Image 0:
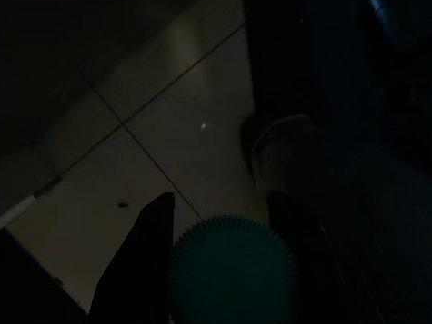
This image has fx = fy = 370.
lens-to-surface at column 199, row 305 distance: 3 inches.
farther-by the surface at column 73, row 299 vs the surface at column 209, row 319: 25 inches.
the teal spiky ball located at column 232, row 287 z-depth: 3 inches.
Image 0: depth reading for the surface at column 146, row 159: 25 inches.
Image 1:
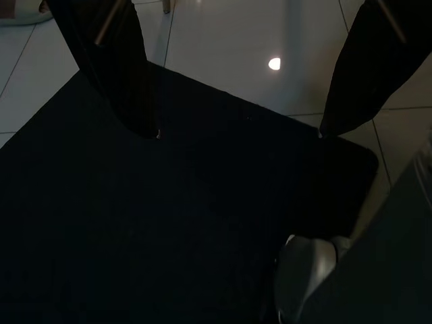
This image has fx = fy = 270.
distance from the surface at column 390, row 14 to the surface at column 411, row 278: 3 inches.
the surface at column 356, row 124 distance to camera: 4 inches.
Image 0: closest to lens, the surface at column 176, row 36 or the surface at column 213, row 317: The surface at column 213, row 317.
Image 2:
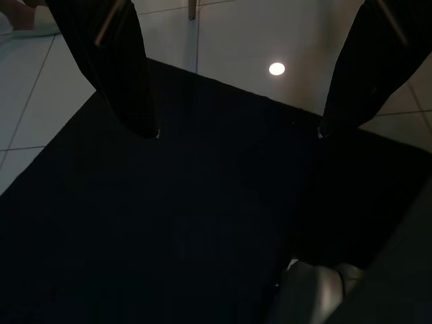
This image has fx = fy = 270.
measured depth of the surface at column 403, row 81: 3 inches.
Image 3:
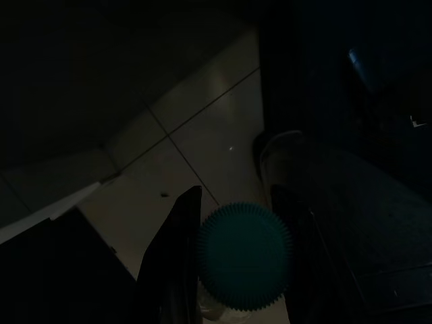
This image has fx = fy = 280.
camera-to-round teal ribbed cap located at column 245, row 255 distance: 3 inches.
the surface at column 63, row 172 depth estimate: 19 inches.
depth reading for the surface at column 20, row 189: 16 inches.
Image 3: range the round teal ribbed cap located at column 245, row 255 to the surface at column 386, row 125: 24 inches.
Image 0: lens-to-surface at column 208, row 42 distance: 23 inches.
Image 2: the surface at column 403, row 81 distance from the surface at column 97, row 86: 3 inches.
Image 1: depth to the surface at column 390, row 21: 3 inches.
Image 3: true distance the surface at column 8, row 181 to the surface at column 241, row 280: 17 inches.
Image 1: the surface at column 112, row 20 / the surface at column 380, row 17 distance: 3 inches.
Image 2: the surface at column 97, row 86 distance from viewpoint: 3 inches.
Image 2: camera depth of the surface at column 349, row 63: 4 inches.
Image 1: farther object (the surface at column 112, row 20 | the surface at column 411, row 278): The surface at column 411, row 278.
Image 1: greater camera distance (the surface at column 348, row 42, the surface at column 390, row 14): The surface at column 348, row 42.
